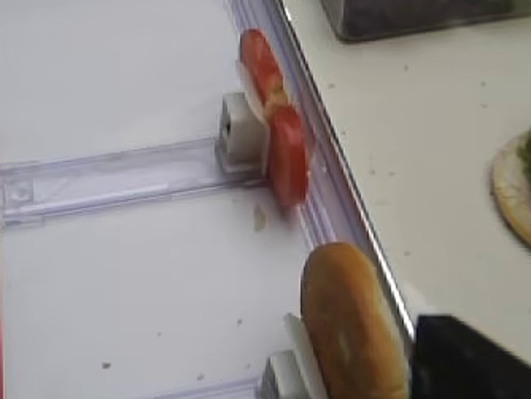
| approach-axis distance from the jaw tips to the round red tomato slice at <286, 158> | 23.5 centimetres |
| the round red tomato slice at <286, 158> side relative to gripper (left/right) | right |
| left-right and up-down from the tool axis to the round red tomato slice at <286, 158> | right: 5.4 centimetres, down: 4.6 centimetres |
